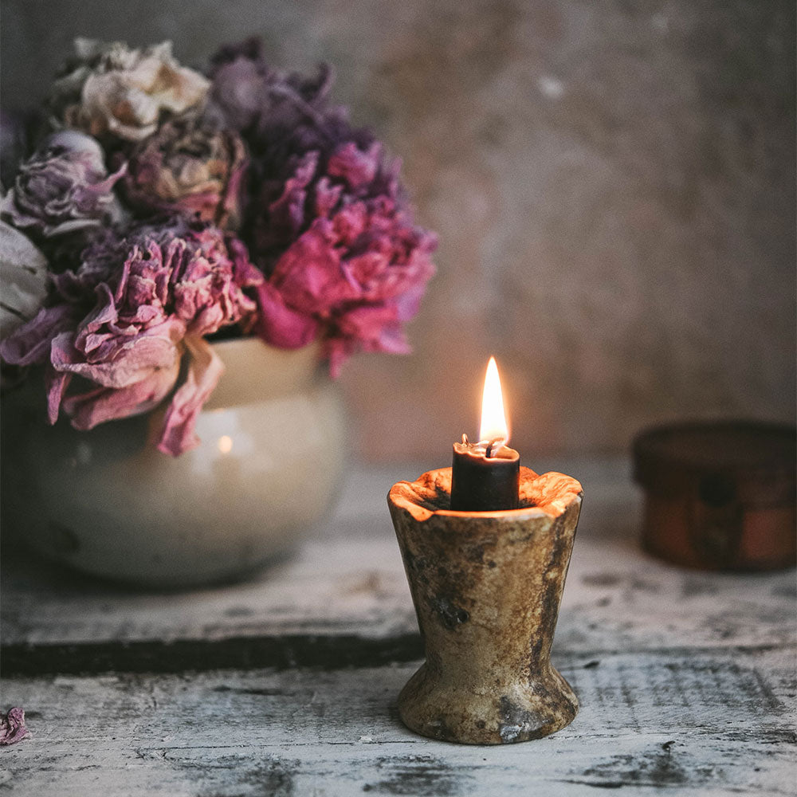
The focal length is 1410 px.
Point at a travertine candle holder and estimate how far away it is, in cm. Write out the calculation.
Pixel: (485, 609)
Endpoints: (488, 743), (521, 468)
Span in pixels = √((521 - 488)² + (743 - 468)²) = 277 px
True span ≈ 9.8 cm
Distance from the camera = focal length · true span / span in pixels = 1410 · 9.8 / 277 = 49.9 cm
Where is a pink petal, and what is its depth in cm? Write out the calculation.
Pixel: (190, 398)
Endpoints: (172, 455), (209, 343)
Span in pixels = √((209 - 172)² + (455 - 343)²) = 118 px
True span ≈ 4.6 cm
Distance from the camera = focal length · true span / span in pixels = 1410 · 4.6 / 118 = 55.0 cm
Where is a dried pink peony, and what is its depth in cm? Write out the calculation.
Pixel: (340, 255)
Endpoints: (335, 374), (345, 142)
Span in pixels = √((345 - 335)² + (374 - 142)²) = 232 px
True span ≈ 9.6 cm
Distance from the camera = focal length · true span / span in pixels = 1410 · 9.6 / 232 = 58.3 cm
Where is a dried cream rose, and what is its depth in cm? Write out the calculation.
Pixel: (123, 88)
Endpoints: (51, 95), (209, 82)
Span in pixels = √((209 - 51)² + (95 - 82)²) = 159 px
True span ≈ 6.4 cm
Distance from the camera = focal length · true span / span in pixels = 1410 · 6.4 / 159 = 56.8 cm
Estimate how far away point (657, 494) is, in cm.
66.0
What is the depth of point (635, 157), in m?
0.764
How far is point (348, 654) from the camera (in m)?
0.571
